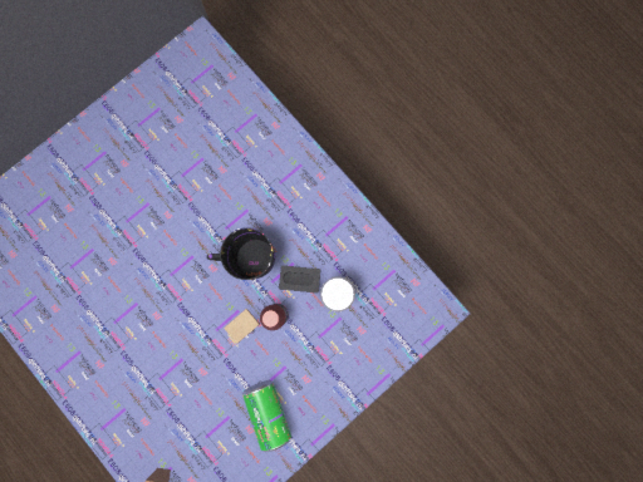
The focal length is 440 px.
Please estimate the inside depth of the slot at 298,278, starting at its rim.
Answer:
roughly 19 millimetres
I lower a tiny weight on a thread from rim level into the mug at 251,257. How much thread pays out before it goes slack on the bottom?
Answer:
roughly 119 millimetres
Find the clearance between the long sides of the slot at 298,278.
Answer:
roughly 26 millimetres
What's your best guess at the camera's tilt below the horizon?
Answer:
roughly 84°
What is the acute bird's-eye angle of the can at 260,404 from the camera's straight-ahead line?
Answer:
roughly 18°
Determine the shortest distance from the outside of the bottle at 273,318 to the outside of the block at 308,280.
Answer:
roughly 30 millimetres
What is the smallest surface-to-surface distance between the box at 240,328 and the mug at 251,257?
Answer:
roughly 66 millimetres
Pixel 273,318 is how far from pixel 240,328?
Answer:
roughly 130 millimetres
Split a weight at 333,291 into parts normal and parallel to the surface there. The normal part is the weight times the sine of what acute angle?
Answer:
roughly 90°
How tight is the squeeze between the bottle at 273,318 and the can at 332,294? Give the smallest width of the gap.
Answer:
roughly 76 millimetres
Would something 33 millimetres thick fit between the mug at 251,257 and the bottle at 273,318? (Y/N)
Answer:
Y
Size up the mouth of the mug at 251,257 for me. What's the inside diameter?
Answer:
roughly 96 millimetres
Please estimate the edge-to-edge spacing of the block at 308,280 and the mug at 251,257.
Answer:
roughly 15 millimetres
